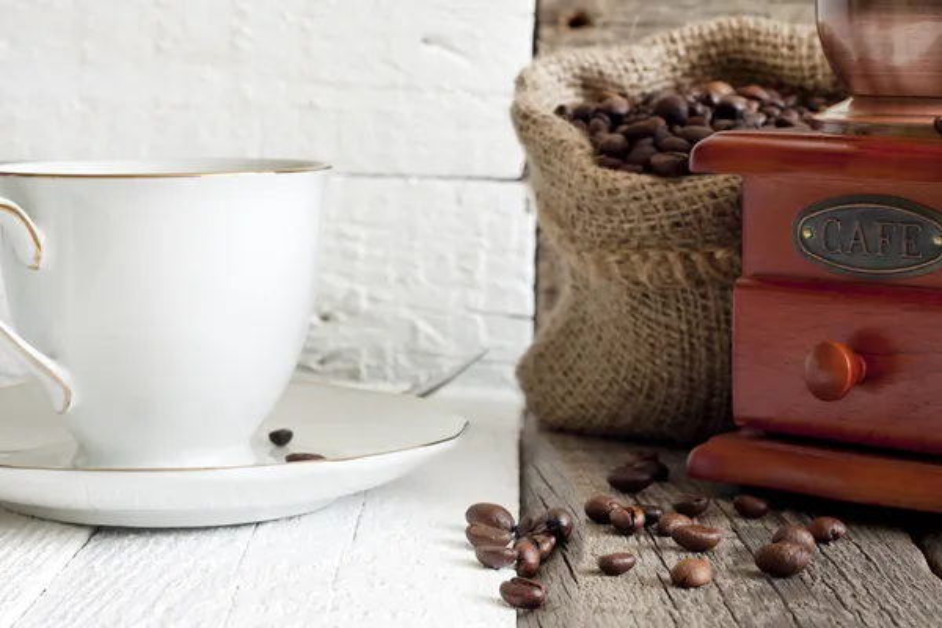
1. Does the burlap sack appear closer to the camera than the point at x=397, y=247 in this picture? Yes or no?
yes
2. Ranking the coffee bean near x=782, y=558 and the point at x=500, y=261 by distance from the camera, which comes out farther?
point at x=500, y=261
3. I need to know if the round wooden drawer knob is closer than 1 m to the camera. Yes or no?
yes
4. From the camera's viewpoint, is the point at x=54, y=314 closer in than the point at x=412, y=98? Yes or no?
yes
5. How far apart, point to point, are the burlap sack near x=644, y=237 and the point at x=500, y=261, in m?
0.129
